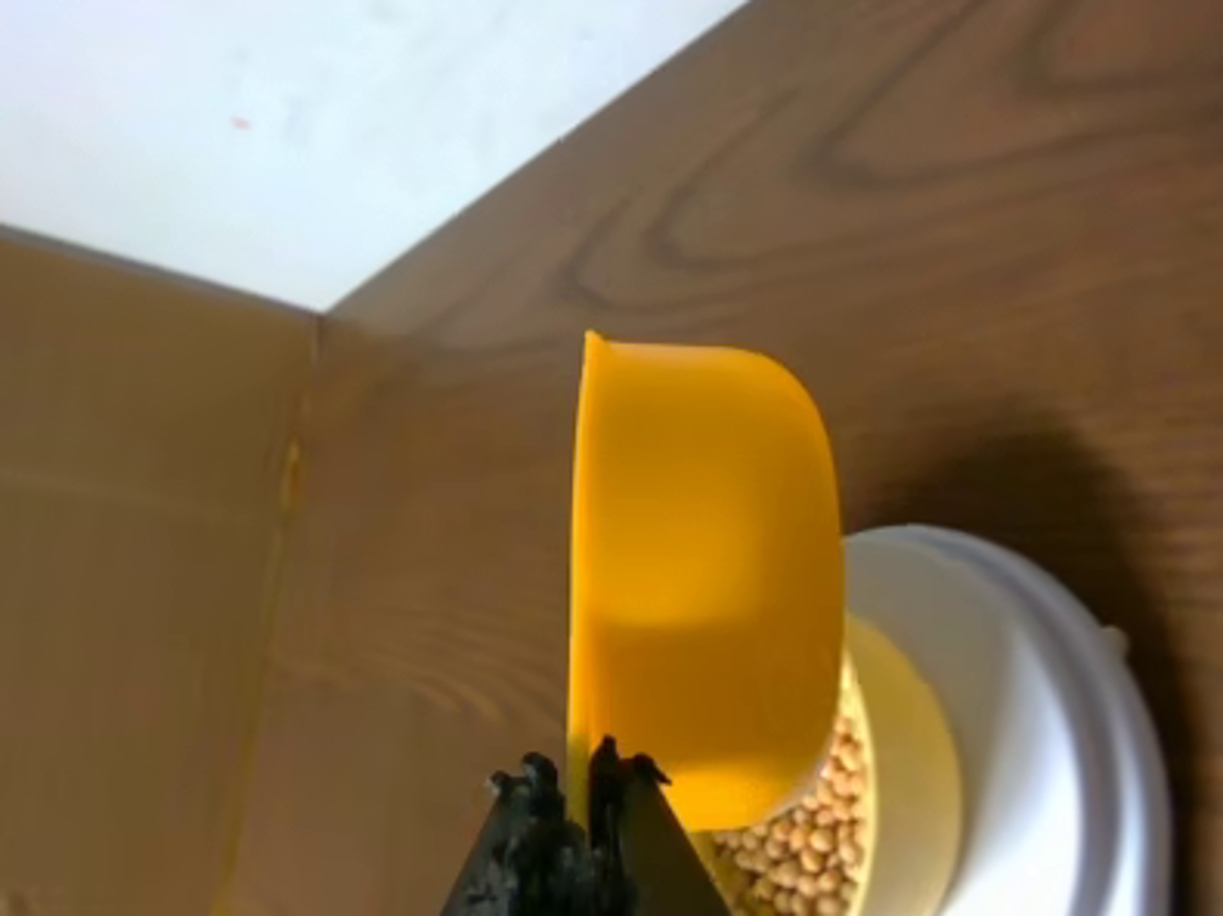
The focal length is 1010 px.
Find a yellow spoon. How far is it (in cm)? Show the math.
Pixel: (707, 527)
Edge pixels: (701, 828), (714, 348)
Size in the image = sqrt((714 - 701)^2 + (828 - 348)^2) = 480 px
True size ≈ 5.8 cm
Distance = focal length * true size / size in the image = 1010 * 5.8 / 480 = 12.2 cm
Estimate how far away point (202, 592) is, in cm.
95.4
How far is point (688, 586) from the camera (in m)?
0.111
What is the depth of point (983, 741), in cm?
24.9
